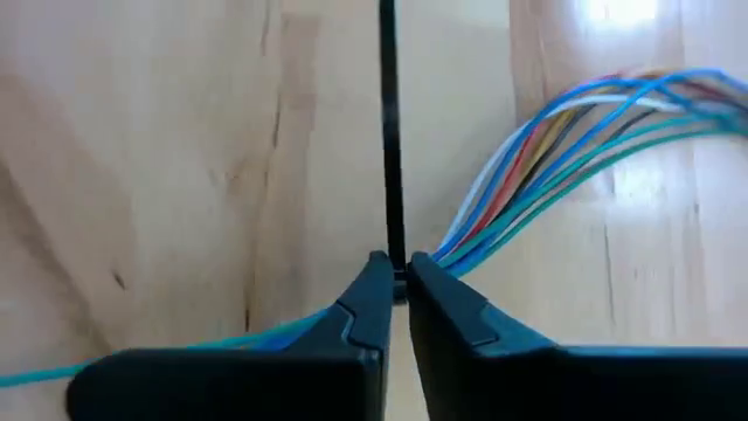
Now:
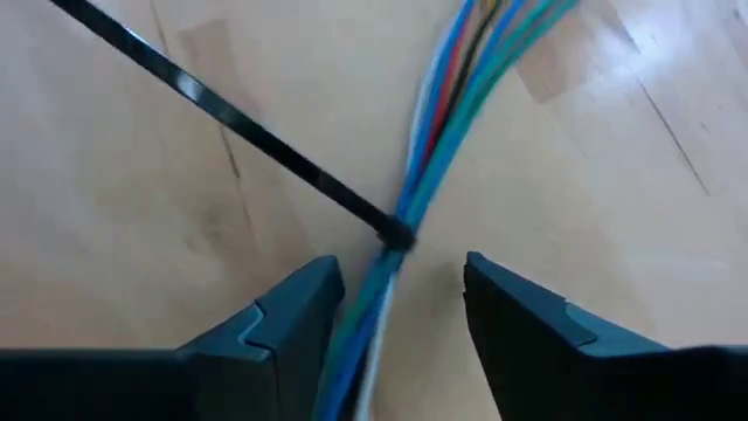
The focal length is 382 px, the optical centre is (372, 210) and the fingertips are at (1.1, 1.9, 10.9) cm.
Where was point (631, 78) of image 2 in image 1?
[600, 215]
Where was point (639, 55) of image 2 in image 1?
[614, 201]
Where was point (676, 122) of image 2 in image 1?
[616, 263]
